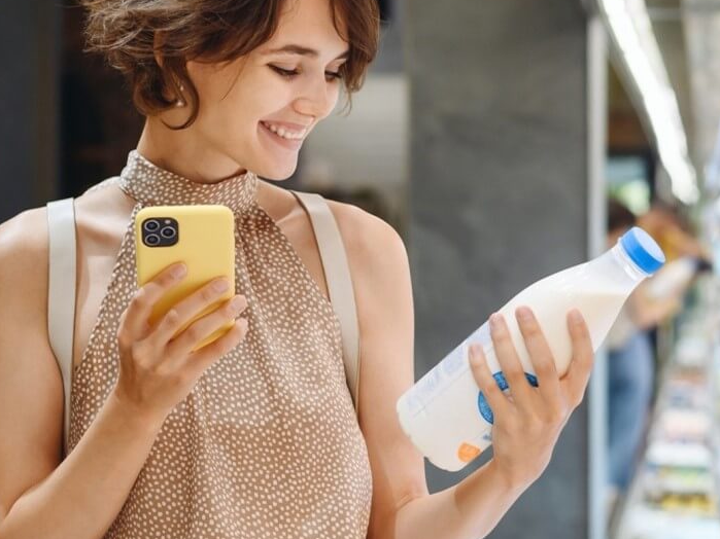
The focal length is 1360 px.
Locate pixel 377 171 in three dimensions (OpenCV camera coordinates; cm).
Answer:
(6, -34, 471)

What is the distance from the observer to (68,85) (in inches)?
202

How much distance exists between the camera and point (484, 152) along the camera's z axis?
4155mm

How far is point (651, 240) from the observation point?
1263 mm

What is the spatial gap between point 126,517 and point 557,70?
3.09 m

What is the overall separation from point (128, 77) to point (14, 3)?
2360mm

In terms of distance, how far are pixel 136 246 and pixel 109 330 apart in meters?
0.13

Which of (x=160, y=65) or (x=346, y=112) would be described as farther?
(x=346, y=112)

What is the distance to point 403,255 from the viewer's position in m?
1.46

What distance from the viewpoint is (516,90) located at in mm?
4153

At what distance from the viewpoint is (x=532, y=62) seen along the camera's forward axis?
13.6 ft

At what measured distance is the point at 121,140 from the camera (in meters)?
5.05

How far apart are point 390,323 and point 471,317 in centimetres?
269

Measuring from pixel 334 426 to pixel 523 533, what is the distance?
2943mm

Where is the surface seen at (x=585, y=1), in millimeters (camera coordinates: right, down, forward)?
(660, -785, 3975)

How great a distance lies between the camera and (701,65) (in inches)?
241

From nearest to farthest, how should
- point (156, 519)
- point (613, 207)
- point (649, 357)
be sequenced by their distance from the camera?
point (156, 519) → point (613, 207) → point (649, 357)

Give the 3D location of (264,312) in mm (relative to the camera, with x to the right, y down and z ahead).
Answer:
(-96, 43, 1356)

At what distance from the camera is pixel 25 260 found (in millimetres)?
1304

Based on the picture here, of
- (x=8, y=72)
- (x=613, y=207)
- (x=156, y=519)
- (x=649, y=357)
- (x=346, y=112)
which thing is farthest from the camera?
(x=649, y=357)

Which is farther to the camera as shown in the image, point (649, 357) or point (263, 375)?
point (649, 357)

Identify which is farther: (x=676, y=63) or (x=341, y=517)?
(x=676, y=63)

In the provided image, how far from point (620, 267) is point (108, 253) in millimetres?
499
